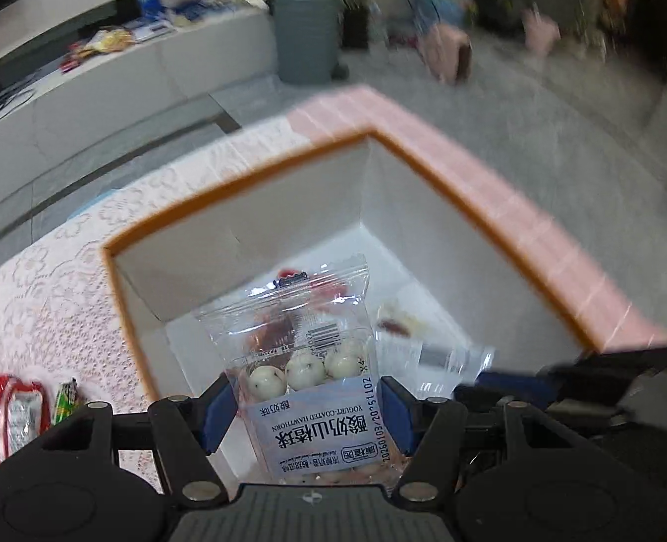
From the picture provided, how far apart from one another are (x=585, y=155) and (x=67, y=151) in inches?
80.19

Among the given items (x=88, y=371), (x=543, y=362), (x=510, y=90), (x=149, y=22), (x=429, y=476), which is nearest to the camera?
(x=429, y=476)

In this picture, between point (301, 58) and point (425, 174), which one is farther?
point (301, 58)

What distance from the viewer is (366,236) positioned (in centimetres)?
34.2

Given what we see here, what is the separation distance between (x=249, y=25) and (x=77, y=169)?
0.846 metres

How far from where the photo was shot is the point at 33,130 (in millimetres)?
940

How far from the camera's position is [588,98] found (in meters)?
1.569

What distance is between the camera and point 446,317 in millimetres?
293

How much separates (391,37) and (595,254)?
145.9 cm

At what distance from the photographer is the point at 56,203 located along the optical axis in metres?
0.981

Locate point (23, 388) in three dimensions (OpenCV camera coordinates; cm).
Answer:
(-28.0, 10.1, 23.4)

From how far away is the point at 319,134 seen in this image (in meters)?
0.443

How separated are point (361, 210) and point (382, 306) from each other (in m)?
0.092

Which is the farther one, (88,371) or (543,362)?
(88,371)

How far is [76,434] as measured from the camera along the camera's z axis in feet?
0.227

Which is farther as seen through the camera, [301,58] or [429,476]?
[301,58]

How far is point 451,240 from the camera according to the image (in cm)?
24.1

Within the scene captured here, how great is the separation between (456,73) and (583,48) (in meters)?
2.286

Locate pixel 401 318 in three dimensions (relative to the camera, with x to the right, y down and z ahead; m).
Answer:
(0.054, 0.037, 0.293)

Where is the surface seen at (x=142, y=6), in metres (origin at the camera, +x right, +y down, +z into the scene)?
(-0.732, -1.085, 1.055)

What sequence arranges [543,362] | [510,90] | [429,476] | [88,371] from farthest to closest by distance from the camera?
1. [510,90]
2. [88,371]
3. [543,362]
4. [429,476]

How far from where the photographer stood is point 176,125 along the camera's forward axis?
1.208 m
